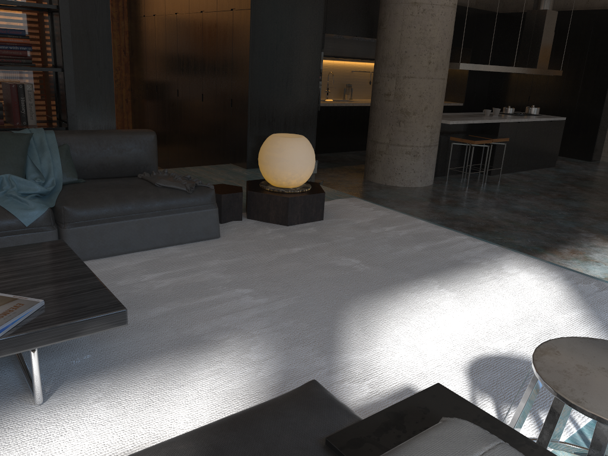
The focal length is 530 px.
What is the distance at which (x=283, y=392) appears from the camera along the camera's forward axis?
2.02 m

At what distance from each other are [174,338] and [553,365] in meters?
1.58

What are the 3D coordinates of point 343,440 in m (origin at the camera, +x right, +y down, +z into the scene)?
(0.09, 0.50, 1.22)

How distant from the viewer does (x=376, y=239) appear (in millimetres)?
3867

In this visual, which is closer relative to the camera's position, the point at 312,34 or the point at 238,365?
the point at 238,365

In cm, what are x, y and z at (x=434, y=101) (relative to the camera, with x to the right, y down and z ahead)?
(186, -181, 750)

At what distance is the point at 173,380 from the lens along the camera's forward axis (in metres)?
2.07

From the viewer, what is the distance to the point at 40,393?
1.85m

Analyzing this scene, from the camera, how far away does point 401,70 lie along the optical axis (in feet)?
24.0

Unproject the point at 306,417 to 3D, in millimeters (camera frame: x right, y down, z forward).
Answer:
(7, 470, 1306)

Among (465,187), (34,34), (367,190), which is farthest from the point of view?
(465,187)

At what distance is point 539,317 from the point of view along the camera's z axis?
110 inches

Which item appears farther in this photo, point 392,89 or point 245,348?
point 392,89

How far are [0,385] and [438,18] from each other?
685 centimetres

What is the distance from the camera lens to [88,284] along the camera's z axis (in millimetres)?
2129

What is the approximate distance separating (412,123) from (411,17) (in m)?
1.41

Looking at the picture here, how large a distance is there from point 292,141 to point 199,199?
0.94 meters

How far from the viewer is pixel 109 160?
3634mm

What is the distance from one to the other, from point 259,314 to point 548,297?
1.69 metres

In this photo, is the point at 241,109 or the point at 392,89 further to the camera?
the point at 392,89

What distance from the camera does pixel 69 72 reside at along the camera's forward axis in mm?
4632

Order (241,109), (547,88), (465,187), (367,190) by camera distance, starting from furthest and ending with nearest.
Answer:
(547,88) → (465,187) → (367,190) → (241,109)

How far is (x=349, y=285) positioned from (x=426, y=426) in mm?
1753
